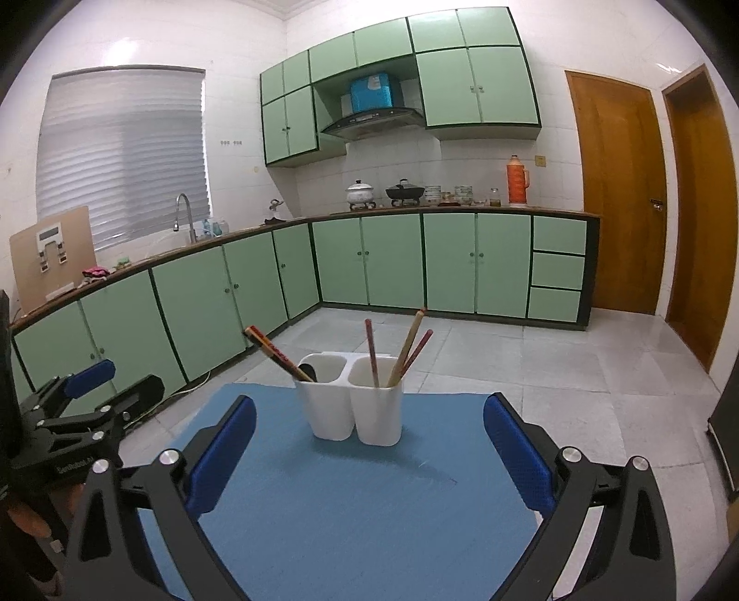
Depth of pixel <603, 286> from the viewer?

69.5 inches.

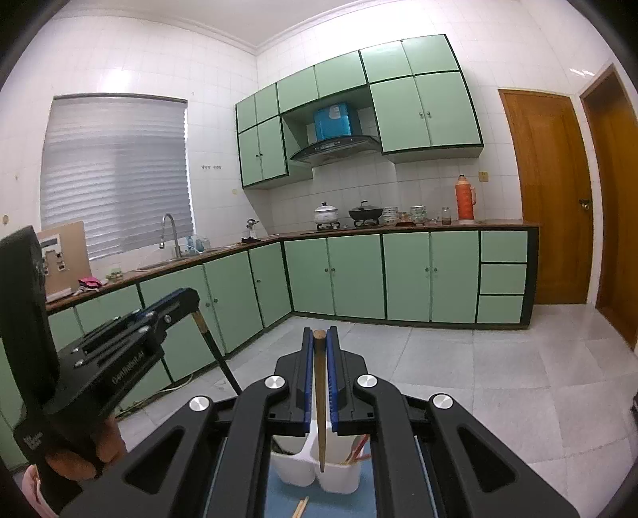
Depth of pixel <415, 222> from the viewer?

67.4 inches.

